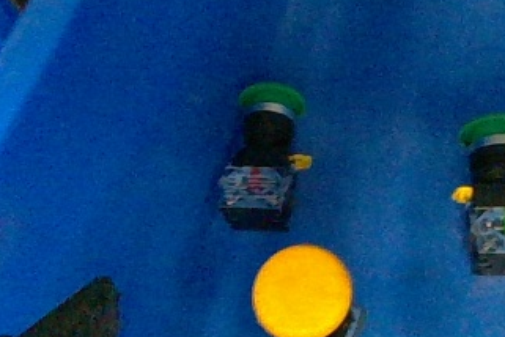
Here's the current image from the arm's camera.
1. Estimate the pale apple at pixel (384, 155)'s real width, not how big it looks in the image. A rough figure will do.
I don't see any pale apple in this image.
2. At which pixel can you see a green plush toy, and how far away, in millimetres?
I can't spot any green plush toy.
3. Any round yellow-capped push-button switch in view?
Yes
